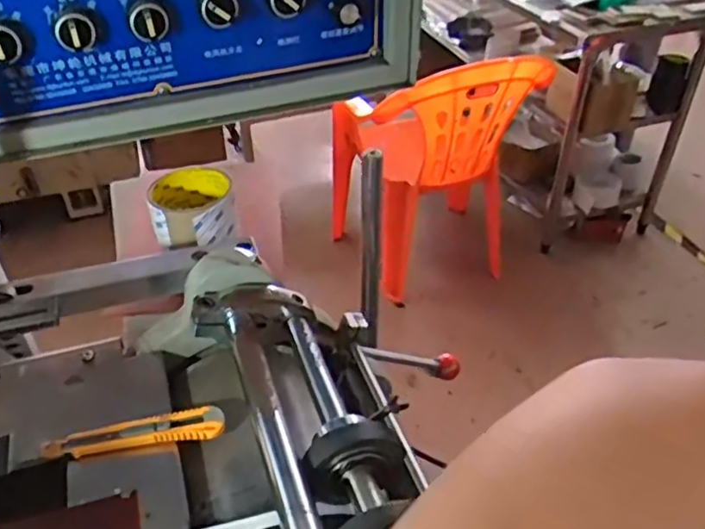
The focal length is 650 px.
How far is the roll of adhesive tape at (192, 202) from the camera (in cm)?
64.8
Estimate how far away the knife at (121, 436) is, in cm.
47.3
